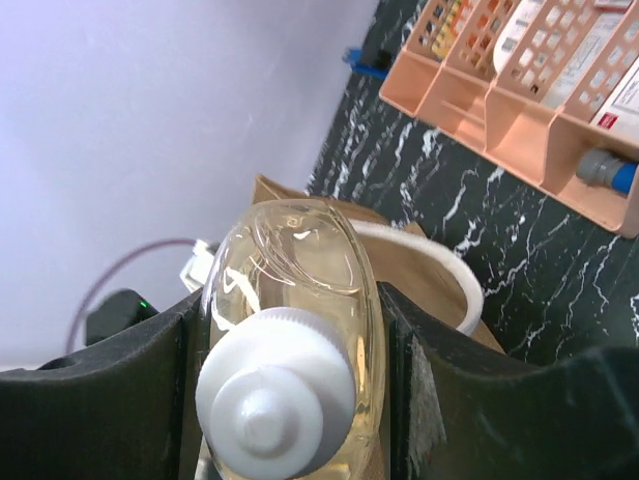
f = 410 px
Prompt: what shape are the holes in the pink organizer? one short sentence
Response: The holes are roughly square with rounded corners.

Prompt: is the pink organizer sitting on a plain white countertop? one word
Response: No

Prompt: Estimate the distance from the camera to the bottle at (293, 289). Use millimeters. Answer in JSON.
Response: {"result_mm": 117}

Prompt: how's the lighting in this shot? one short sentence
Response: The scene is bright enough to see the objects clearly.

